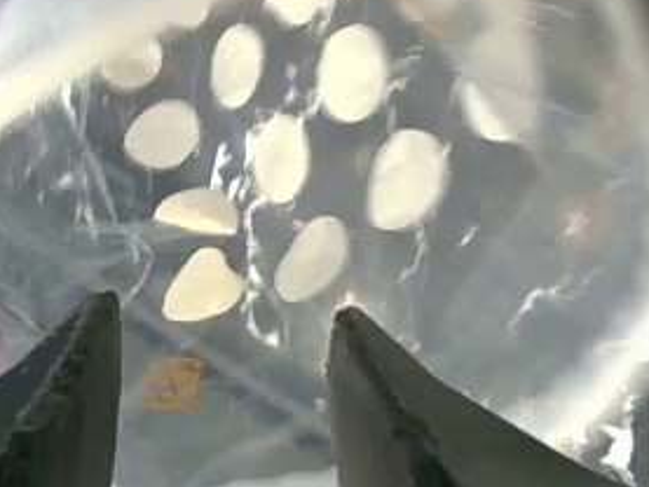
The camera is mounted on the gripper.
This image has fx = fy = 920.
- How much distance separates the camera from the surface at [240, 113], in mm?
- 351 mm
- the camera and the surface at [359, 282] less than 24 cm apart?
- No
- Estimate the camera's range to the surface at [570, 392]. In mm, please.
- 308 mm
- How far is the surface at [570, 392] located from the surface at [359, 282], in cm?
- 8.5 cm
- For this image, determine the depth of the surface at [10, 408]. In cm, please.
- 9.5 cm
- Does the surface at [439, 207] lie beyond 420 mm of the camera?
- No
